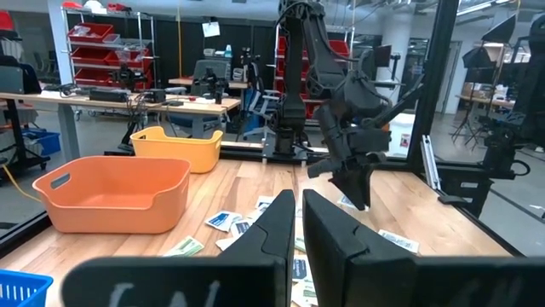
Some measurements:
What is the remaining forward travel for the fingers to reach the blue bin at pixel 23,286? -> roughly 10.0 cm
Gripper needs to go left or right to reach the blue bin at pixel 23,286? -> left
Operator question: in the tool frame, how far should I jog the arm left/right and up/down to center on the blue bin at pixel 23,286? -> left: 24.4 cm, down: 14.5 cm
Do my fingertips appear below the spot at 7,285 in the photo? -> no
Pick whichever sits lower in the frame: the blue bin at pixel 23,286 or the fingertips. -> the blue bin at pixel 23,286
